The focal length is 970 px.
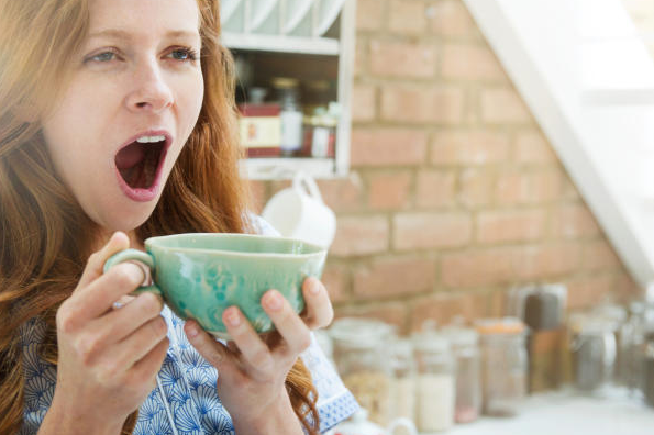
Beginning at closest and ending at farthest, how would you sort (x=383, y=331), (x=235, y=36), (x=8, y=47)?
(x=8, y=47) → (x=235, y=36) → (x=383, y=331)

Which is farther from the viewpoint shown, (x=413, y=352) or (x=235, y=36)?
(x=413, y=352)

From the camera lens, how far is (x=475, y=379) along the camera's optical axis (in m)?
2.05

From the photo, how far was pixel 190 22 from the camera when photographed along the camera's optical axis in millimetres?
993

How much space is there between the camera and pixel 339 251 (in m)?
1.99

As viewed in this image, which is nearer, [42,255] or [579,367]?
[42,255]

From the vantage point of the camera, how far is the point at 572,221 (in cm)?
250

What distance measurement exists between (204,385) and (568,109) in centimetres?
143

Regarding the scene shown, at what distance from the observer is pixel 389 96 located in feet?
6.74

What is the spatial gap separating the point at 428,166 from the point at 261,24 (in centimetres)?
69

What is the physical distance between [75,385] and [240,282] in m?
0.17

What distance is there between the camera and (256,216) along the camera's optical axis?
1.29 m

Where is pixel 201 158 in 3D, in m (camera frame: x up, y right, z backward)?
(0.07, -0.15, -1.17)

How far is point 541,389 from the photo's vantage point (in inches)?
91.8

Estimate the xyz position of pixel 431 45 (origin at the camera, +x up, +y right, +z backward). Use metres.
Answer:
(0.38, 0.23, -2.13)

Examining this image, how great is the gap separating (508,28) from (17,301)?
1483 mm

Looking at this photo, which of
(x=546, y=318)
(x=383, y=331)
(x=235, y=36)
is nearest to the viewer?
(x=235, y=36)

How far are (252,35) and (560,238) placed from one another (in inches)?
49.7

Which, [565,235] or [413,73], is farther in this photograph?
[565,235]

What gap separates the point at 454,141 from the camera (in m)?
2.20

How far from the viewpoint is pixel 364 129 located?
2.01 m

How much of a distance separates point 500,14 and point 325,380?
3.94 ft

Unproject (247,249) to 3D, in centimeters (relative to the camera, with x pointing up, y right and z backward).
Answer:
(-3, -7, -83)
